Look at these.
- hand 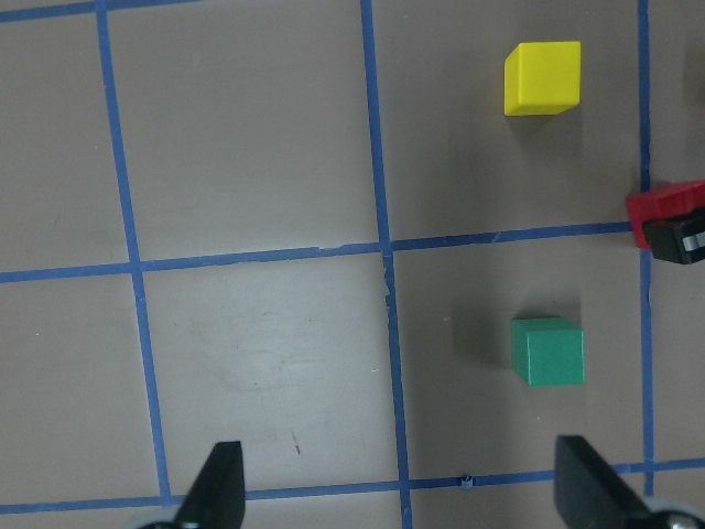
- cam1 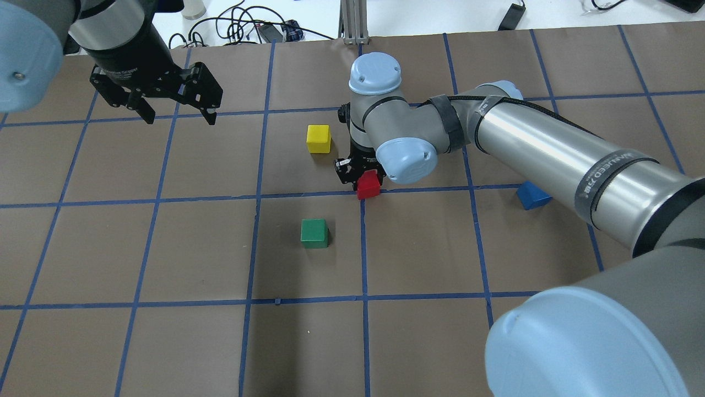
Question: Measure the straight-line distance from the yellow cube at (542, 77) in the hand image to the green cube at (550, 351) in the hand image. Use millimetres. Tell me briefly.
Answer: Roughly 230 mm in a straight line.

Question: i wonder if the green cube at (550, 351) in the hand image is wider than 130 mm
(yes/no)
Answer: no

